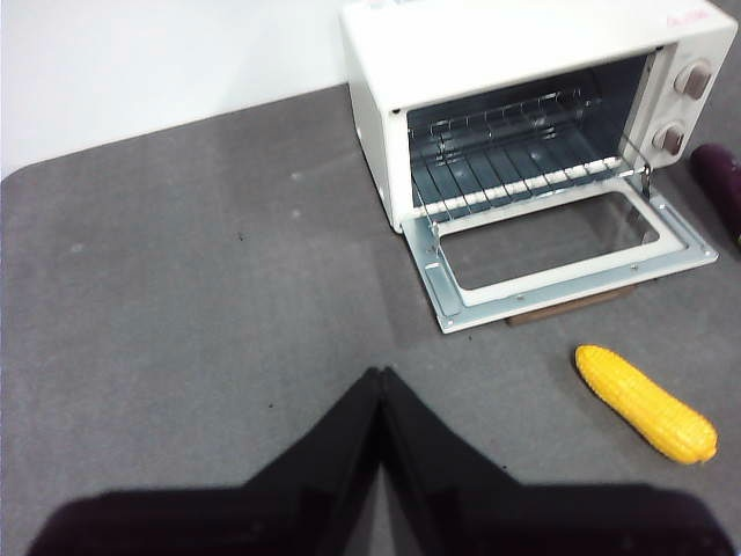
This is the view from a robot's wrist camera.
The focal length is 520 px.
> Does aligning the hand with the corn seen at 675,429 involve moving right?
yes
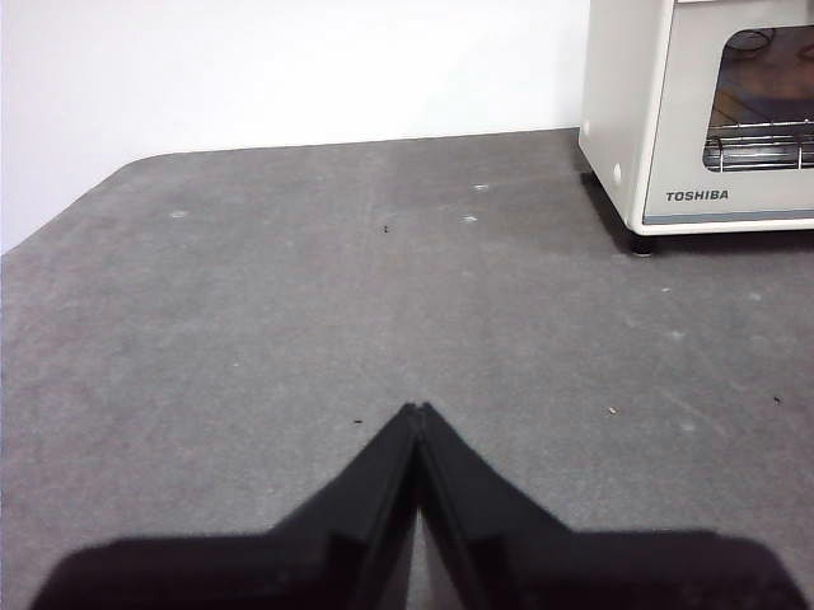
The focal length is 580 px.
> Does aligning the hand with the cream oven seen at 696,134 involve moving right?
yes
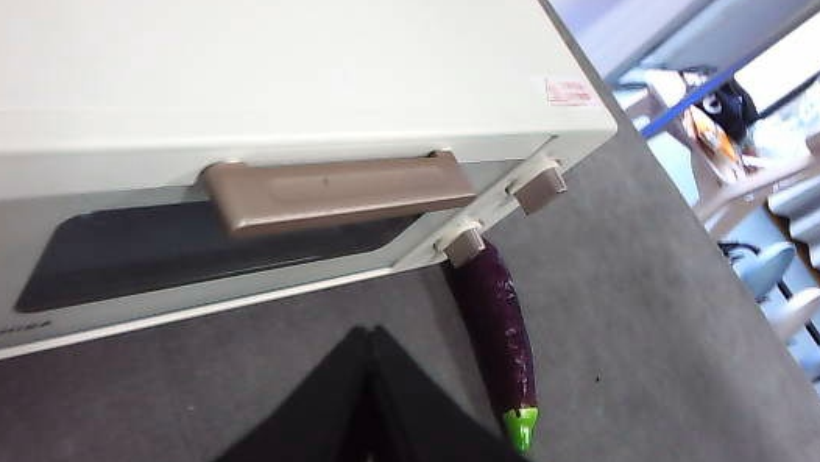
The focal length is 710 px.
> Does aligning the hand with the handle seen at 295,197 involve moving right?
no
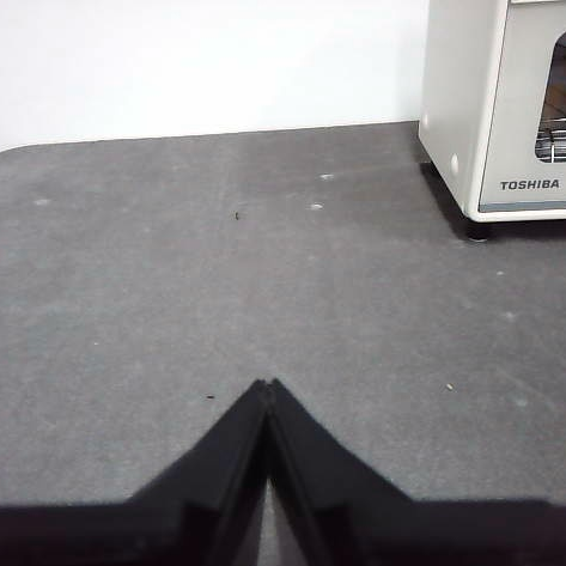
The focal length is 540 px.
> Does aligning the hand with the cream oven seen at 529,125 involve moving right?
yes
